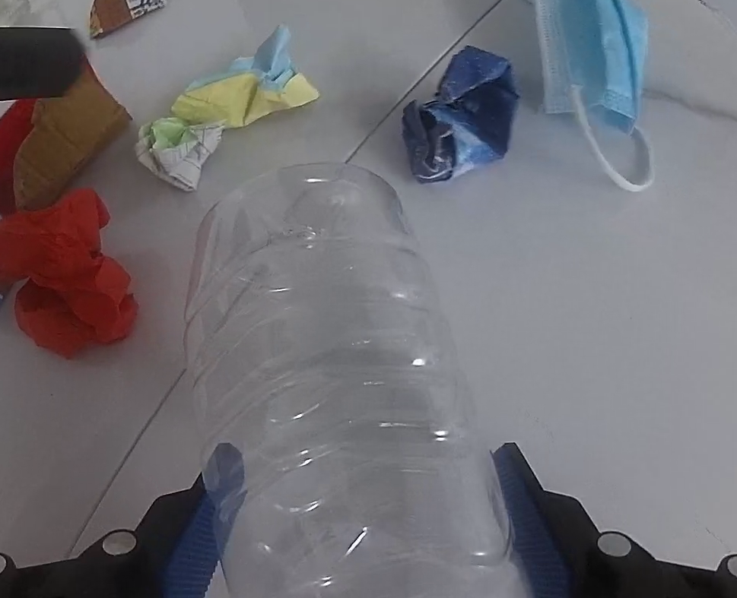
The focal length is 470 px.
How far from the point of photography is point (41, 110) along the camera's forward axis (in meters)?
0.172

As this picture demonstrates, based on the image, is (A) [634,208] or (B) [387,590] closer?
(B) [387,590]

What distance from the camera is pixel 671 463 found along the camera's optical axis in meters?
0.121

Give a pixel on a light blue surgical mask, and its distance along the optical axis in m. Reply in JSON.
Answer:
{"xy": [592, 39], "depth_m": 0.161}

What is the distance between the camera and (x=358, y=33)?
0.743 ft

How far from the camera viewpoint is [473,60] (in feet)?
0.495

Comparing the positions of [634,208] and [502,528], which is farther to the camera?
[634,208]

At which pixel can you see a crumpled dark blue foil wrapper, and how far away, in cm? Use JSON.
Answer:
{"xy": [462, 115], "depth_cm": 16.6}

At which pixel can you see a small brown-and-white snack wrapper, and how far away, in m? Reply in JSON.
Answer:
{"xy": [128, 9], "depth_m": 0.276}

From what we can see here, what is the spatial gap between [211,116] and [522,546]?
0.628 feet

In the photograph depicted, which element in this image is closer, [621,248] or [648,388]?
[648,388]

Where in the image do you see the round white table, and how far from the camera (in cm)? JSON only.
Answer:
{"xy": [633, 305], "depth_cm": 14.5}

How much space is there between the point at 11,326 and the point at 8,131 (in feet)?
0.332

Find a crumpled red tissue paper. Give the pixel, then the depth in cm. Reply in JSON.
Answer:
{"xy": [63, 275], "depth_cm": 14.8}

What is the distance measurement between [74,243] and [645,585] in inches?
7.66

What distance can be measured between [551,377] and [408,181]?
3.54 inches

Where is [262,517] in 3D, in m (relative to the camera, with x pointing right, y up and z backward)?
(-0.022, -0.044, -0.087)

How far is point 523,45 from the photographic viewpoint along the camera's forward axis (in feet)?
0.683

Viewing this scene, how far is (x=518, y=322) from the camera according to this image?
5.83 inches

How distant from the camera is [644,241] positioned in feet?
0.506

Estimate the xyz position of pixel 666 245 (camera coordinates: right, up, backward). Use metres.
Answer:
(0.113, 0.023, -0.153)

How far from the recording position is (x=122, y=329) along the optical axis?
15.7 cm
